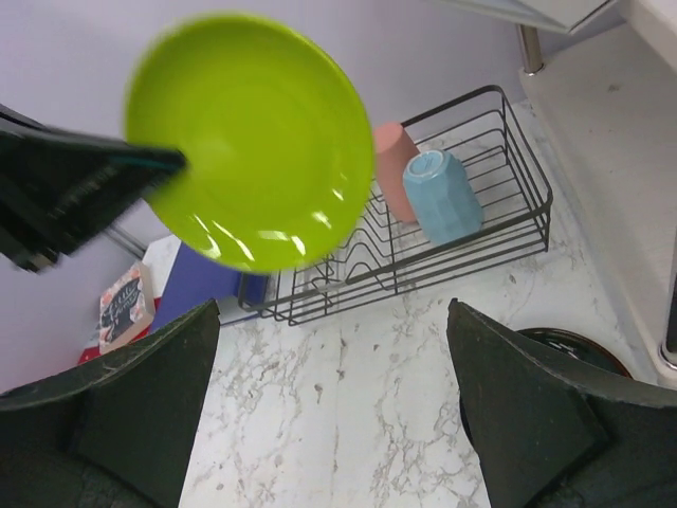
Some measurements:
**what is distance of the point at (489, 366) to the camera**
The camera is 10.8 centimeters from the point at (489, 366).

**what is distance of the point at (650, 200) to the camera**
The camera is 40.7 centimeters from the point at (650, 200).

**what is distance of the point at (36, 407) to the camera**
The camera is 6.2 centimeters from the point at (36, 407).

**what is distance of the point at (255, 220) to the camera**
The camera is 27.1 centimeters from the point at (255, 220).

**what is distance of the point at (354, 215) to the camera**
The camera is 24.2 centimeters from the point at (354, 215).

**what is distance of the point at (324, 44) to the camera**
The camera is 64.1 centimeters from the point at (324, 44).

